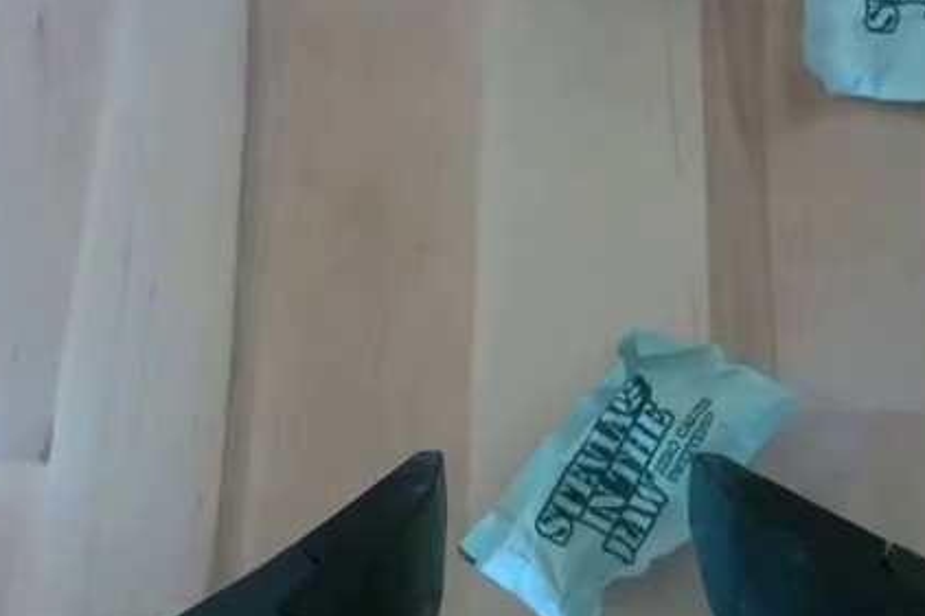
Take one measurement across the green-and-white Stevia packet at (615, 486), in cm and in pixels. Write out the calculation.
Actual span ≈ 5.2 cm
Opposite edges: (524, 599), (721, 358)
Span in pixels = √((721 − 524)² + (599 − 358)²) = 311 px
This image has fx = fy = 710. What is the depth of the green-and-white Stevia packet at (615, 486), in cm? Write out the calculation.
Distance = focal length × actual span ÷ span in pixels = 710 × 5.2 ÷ 311 = 11.9 cm
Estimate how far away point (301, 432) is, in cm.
13.7
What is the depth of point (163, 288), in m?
0.148
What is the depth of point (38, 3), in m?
0.167
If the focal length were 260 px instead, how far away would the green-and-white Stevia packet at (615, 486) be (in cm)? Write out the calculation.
Distance = focal length × actual span ÷ span in pixels = 260 × 5.2 ÷ 311 = 4.3 cm
